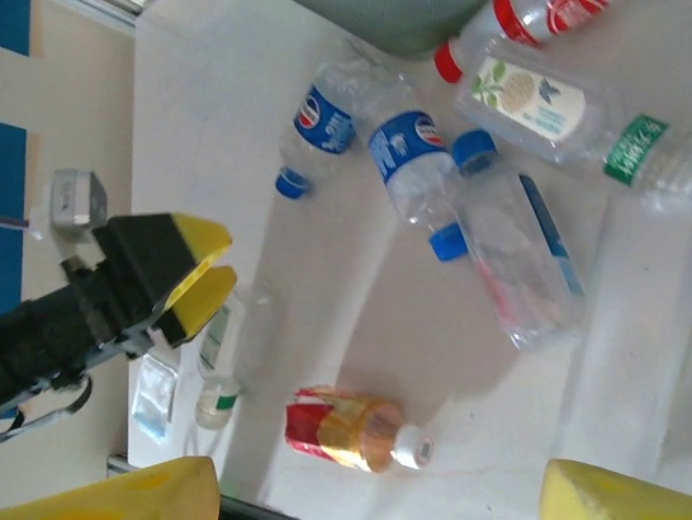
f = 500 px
Q1. To make the blue-capped bottle at pixel (320, 132) bump the red cap at pixel (449, 70) by a sideways shove, should the shove go leftward or rightward, as the camera sees it?
A1. Rightward.

Q2. Relative to the gripper in the camera image, which side does the red cap at pixel (449, 70) leave unoccupied, left or right?
A2. Left.

